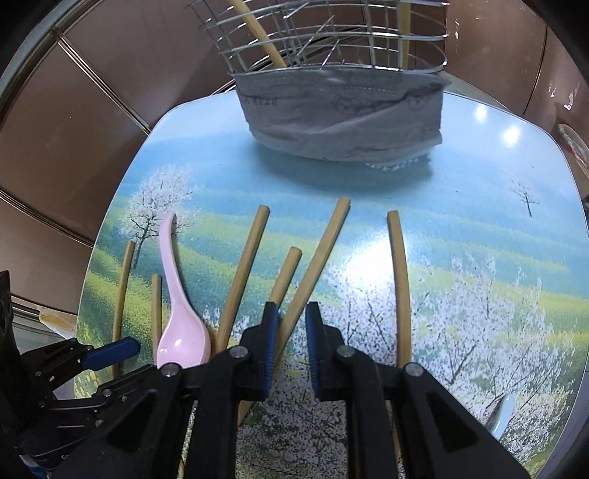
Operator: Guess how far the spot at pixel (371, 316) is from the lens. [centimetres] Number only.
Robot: 12.0
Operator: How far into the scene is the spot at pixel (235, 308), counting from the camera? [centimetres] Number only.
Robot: 14.3
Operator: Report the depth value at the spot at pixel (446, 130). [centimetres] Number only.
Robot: 14.3
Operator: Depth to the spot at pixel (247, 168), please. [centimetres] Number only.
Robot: 18.3
